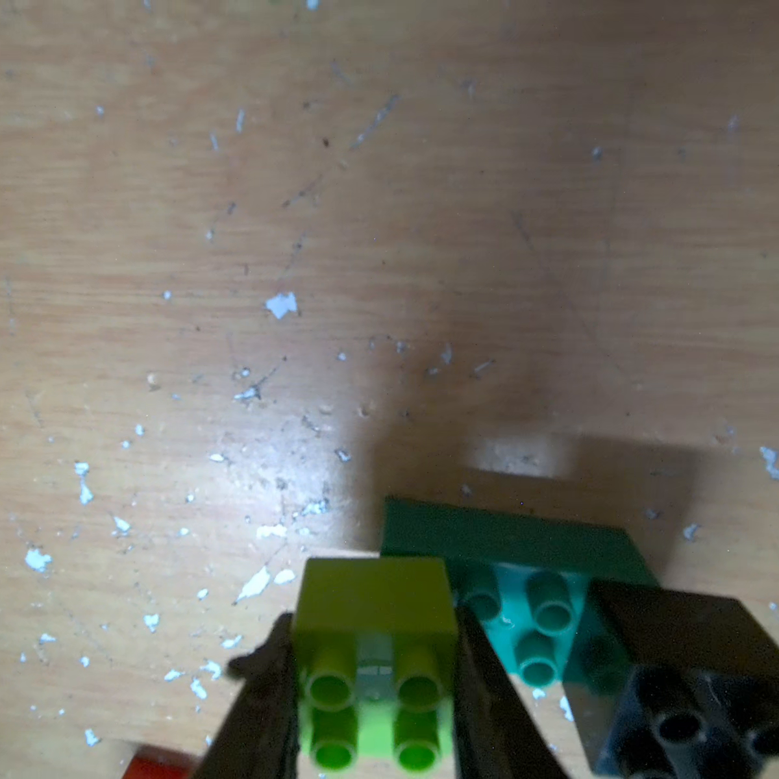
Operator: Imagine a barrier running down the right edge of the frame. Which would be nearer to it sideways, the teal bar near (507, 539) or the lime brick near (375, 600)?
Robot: The teal bar.
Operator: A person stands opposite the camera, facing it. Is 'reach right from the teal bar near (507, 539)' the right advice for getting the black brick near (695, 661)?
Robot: No.
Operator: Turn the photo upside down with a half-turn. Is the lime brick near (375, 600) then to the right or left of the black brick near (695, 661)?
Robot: Right.
